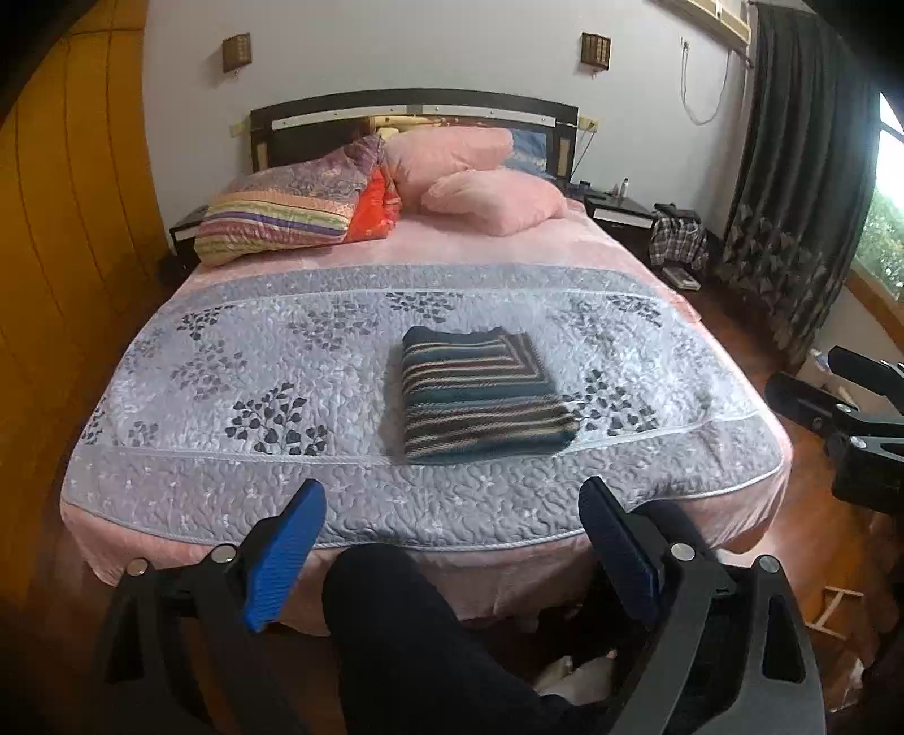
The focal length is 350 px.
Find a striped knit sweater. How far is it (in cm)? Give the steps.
Position in the image: (481, 396)
Endpoints: (402, 396), (558, 392)
Size in pixels = √((558 − 402)² + (396 − 392)²) = 156 px
Actual size ≈ 34.9 cm
Distance from the camera = focal length × actual size / size in pixels = 350 × 34.9 / 156 = 78.3 cm
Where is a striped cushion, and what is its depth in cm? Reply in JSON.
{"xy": [282, 215], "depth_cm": 113.0}
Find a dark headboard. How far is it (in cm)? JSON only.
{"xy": [413, 109], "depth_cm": 167.9}
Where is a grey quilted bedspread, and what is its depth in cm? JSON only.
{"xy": [238, 362], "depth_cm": 82.4}
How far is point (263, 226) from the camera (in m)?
1.13
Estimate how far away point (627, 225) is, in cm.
201.0
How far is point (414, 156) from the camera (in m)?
1.40
